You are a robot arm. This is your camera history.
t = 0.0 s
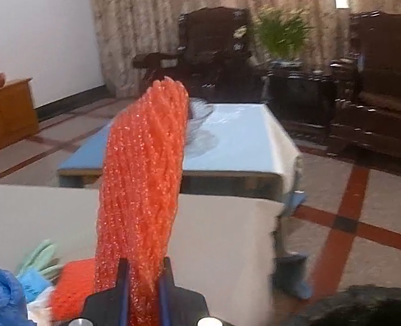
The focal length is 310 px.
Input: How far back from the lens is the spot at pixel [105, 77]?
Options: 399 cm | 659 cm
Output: 399 cm
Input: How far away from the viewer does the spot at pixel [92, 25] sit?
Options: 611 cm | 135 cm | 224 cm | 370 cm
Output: 370 cm
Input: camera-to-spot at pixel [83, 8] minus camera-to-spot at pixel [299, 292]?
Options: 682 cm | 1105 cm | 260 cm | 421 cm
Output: 260 cm
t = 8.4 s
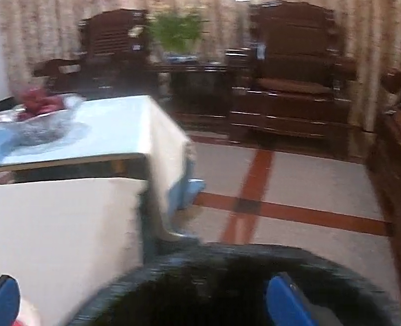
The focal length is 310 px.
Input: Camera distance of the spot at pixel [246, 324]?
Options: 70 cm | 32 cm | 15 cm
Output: 32 cm
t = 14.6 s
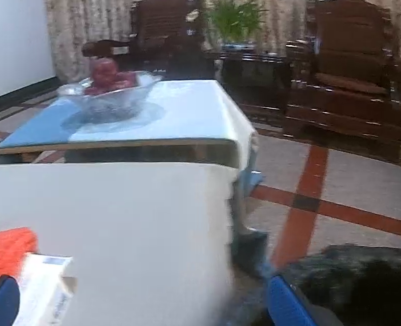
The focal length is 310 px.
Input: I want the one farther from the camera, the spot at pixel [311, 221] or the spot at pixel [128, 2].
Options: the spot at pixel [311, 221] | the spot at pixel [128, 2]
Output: the spot at pixel [128, 2]
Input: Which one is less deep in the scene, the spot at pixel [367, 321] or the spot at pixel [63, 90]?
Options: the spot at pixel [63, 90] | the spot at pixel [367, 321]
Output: the spot at pixel [367, 321]
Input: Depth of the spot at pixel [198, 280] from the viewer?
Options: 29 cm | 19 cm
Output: 29 cm
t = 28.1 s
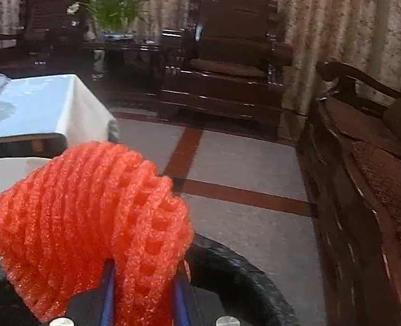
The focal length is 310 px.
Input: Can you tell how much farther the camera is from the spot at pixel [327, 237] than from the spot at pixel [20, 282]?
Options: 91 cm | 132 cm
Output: 91 cm
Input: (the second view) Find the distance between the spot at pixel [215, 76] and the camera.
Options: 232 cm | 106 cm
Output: 232 cm
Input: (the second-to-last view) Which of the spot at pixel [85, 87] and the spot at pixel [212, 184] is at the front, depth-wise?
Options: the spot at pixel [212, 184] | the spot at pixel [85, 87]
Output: the spot at pixel [212, 184]
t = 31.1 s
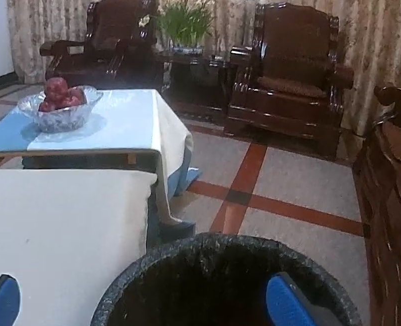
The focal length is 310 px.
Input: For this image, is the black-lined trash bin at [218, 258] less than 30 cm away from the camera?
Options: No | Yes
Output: No
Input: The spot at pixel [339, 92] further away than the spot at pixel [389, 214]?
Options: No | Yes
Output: Yes
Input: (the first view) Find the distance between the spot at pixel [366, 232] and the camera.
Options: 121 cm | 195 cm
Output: 121 cm
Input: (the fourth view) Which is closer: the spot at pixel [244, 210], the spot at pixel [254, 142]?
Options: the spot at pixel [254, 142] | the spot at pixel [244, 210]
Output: the spot at pixel [244, 210]
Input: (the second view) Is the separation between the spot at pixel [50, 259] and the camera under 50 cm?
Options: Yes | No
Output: Yes
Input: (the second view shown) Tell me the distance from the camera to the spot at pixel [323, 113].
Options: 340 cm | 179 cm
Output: 179 cm
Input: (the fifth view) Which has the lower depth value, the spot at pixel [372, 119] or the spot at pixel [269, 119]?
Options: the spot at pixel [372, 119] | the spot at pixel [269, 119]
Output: the spot at pixel [269, 119]
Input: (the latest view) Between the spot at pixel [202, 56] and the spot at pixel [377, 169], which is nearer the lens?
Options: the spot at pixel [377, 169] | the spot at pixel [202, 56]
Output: the spot at pixel [377, 169]
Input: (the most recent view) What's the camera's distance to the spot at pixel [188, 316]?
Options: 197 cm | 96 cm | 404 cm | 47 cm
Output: 47 cm
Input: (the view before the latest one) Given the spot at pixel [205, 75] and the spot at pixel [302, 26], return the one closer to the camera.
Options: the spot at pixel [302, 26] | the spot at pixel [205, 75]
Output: the spot at pixel [205, 75]
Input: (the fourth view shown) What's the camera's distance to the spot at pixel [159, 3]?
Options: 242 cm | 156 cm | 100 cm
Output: 242 cm
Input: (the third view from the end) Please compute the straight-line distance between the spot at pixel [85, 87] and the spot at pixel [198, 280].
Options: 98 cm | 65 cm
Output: 65 cm
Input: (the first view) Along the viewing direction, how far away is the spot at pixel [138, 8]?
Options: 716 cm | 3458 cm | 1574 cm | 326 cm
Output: 326 cm
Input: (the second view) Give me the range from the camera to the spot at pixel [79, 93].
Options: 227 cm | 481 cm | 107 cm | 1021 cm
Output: 227 cm
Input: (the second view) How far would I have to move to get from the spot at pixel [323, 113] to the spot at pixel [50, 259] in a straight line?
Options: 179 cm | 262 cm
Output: 179 cm
